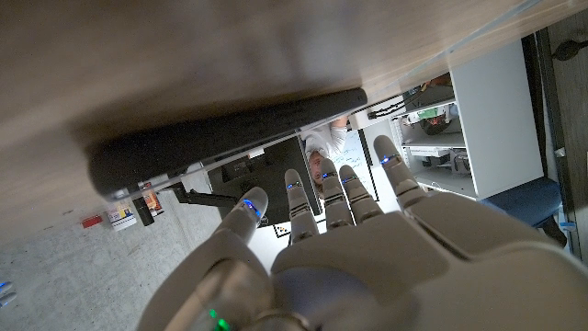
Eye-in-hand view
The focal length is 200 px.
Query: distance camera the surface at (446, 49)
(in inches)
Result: 5.3 inches
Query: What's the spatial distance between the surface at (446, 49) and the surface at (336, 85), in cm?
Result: 8.6 centimetres
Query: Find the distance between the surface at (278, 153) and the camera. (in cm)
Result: 92.4 centimetres
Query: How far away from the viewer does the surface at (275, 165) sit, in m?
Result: 0.941 metres
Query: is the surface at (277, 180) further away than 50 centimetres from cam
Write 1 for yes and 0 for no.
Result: 1
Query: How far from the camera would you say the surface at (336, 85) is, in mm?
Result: 112 millimetres
